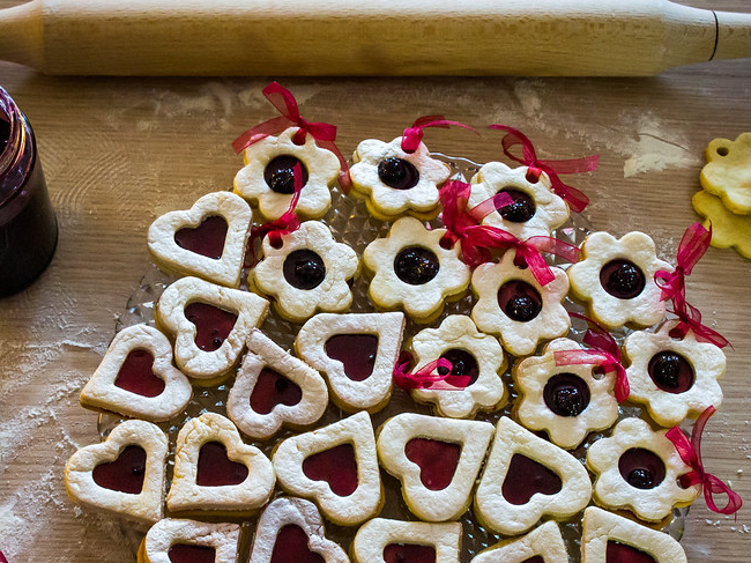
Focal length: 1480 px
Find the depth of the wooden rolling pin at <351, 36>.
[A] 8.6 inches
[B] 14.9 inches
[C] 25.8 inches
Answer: C
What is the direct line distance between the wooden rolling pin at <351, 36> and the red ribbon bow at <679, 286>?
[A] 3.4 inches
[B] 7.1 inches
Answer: B
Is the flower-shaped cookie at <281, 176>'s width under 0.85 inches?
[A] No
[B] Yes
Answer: A
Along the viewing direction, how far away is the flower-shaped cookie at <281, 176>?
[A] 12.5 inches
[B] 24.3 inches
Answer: B
